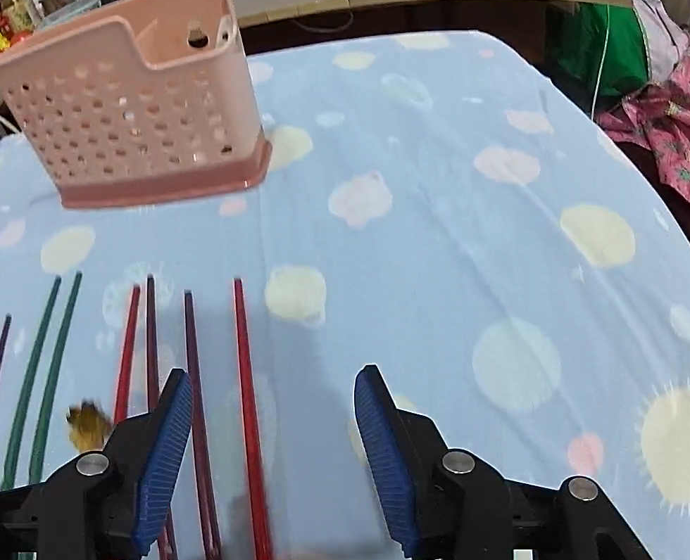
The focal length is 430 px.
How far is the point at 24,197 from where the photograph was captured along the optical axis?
33.4 centimetres

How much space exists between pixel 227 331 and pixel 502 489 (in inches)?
7.07

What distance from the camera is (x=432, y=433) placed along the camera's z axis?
3.62 inches

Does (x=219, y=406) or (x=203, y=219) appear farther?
(x=203, y=219)

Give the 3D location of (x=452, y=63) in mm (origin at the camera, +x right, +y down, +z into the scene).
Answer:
(116, -217, 397)

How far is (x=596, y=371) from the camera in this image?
0.622 ft

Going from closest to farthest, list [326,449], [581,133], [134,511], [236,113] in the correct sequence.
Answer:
[134,511] → [326,449] → [236,113] → [581,133]

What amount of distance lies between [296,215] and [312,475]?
0.161 m

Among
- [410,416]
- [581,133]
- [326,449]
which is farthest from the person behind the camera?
[581,133]

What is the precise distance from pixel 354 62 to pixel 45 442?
425 mm

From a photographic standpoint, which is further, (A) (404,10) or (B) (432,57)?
(A) (404,10)

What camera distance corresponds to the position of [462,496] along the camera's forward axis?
0.072 meters

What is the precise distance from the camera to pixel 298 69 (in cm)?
41.4

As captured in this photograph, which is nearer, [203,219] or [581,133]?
[203,219]

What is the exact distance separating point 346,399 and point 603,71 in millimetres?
839

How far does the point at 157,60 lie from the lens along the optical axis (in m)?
0.266

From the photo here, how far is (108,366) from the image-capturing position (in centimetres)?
21.6

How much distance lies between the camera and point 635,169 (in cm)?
28.2

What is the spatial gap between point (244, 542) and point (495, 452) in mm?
114

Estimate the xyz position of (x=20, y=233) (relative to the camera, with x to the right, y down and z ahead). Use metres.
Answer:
(-0.279, -0.041, 0.300)

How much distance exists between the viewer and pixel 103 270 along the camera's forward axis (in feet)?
0.860

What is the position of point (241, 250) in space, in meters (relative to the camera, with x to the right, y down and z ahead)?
(-0.063, -0.018, 0.262)

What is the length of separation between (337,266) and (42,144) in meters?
0.245
